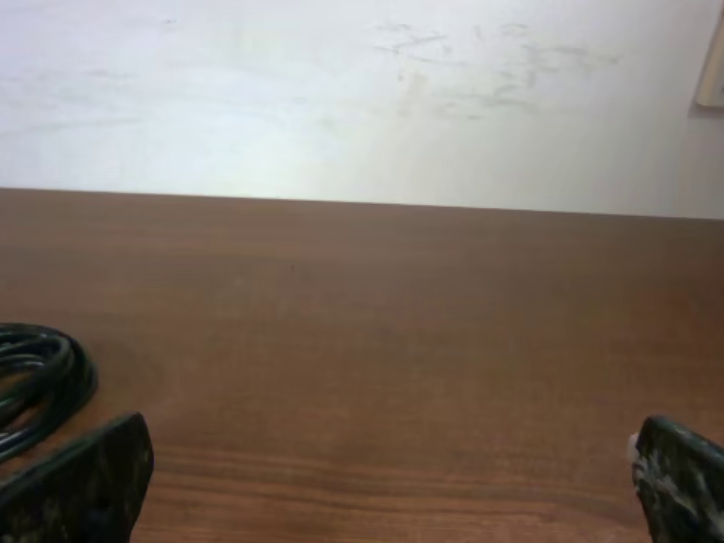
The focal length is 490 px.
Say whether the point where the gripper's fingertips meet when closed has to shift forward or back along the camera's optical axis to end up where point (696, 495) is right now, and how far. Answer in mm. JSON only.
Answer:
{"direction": "back", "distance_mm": 21}

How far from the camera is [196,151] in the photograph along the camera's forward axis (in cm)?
61.6

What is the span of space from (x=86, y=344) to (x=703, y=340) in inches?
19.54

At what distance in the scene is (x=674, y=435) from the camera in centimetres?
8.0

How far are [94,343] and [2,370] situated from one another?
0.191 feet

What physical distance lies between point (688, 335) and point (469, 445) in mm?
234

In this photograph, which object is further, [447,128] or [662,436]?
[447,128]

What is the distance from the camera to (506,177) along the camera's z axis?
0.598 metres

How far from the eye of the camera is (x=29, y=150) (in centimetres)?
63.4

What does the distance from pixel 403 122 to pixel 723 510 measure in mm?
550

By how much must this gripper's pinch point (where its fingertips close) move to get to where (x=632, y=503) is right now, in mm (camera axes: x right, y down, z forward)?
(147, 96, 170)

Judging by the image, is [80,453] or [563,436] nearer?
[80,453]

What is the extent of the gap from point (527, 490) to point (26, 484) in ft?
0.873

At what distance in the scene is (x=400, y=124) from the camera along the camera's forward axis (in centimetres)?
57.8

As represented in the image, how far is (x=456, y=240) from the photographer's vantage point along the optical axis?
542 millimetres

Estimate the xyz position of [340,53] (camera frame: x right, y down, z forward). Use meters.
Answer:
(-0.023, -0.242, 0.544)

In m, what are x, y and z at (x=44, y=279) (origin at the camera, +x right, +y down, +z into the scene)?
(-0.293, 0.008, 0.470)

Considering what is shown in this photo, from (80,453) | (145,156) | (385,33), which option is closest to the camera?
(80,453)

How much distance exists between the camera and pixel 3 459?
287mm

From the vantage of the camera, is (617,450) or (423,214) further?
(423,214)

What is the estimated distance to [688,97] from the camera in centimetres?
53.1

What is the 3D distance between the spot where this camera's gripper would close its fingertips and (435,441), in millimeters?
225

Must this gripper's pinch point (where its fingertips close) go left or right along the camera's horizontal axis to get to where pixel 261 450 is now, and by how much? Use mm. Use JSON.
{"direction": "left", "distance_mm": 66}

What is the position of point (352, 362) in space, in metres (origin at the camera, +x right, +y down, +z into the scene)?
(-0.007, 0.068, 0.367)

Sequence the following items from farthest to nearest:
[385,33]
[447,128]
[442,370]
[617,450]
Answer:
[447,128]
[385,33]
[442,370]
[617,450]

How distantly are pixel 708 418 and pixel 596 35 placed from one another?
405 mm

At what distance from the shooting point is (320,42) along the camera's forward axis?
54.0cm
